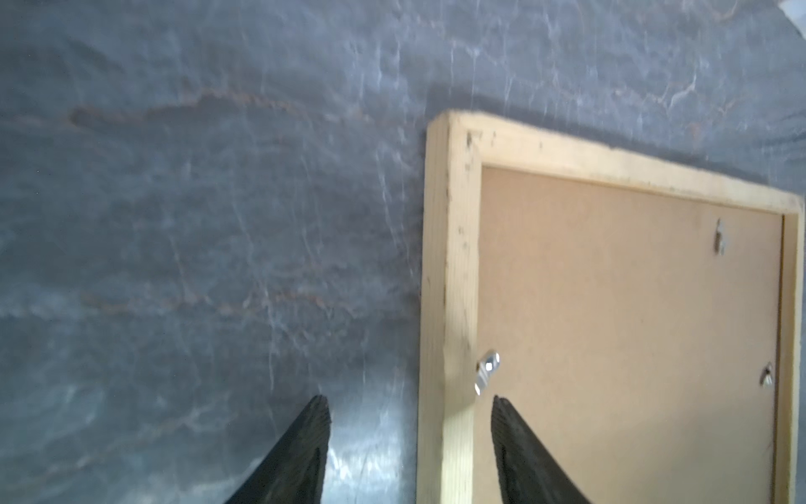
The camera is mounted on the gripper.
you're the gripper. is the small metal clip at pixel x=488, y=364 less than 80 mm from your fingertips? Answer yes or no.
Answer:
Yes.
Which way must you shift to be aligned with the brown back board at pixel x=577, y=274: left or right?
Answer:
Right.
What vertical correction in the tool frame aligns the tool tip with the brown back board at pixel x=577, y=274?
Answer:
Up by 16 mm.
